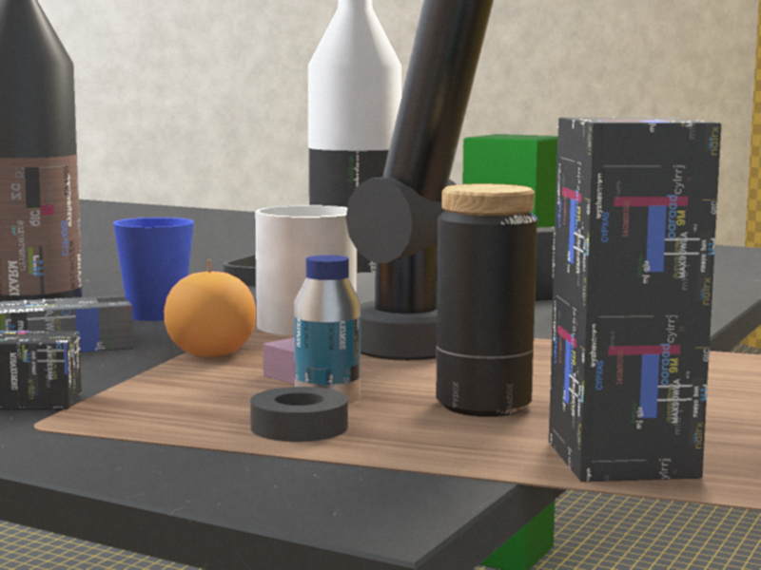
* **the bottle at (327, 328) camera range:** 83.5cm.
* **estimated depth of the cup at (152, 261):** 111.2cm.
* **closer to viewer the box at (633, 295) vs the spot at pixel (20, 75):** The box at (633, 295).
